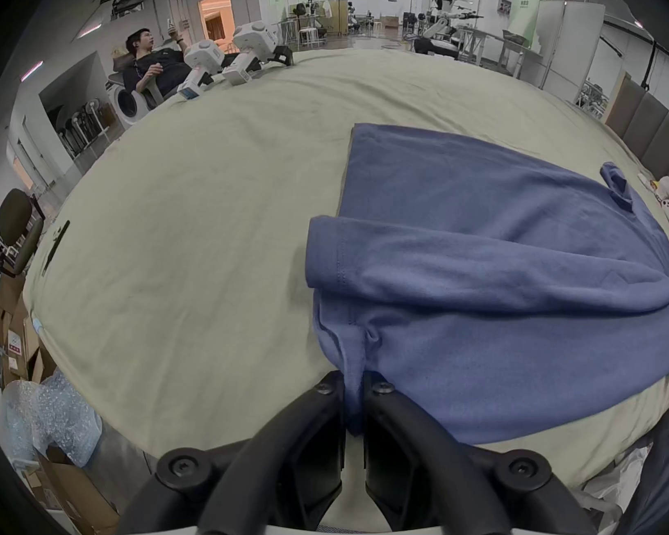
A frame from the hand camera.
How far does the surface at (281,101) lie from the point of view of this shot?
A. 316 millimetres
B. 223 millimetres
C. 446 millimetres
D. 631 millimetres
A
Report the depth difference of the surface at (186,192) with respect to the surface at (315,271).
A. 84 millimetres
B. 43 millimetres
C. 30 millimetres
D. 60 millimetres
A
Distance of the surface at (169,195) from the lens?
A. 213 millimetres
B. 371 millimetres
A
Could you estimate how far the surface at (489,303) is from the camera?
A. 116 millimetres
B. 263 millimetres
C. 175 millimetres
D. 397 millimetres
A
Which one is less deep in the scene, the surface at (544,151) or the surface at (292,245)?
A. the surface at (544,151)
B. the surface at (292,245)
B
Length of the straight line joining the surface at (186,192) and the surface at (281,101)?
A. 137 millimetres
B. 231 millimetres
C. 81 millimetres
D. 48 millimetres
B
